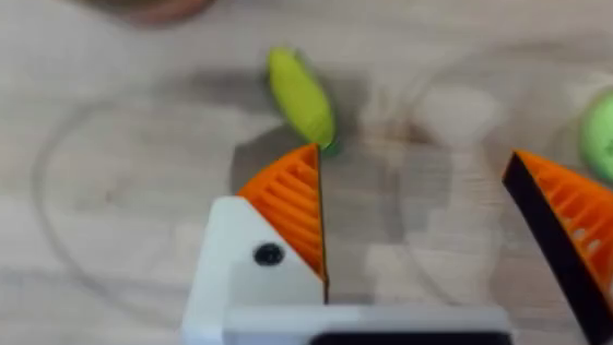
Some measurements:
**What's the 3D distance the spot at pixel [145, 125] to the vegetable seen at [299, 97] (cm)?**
12.5 cm or so.

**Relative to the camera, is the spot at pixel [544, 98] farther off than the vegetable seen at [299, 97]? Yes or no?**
yes

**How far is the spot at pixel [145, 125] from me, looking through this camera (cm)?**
It's 32.0 cm away.

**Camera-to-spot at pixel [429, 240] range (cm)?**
About 34.5 cm.

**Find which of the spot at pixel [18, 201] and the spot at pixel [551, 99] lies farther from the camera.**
The spot at pixel [551, 99] is farther.

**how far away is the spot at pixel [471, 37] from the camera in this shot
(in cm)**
Looks like 35.6 cm.

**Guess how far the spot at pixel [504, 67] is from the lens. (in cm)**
Around 35.8 cm.

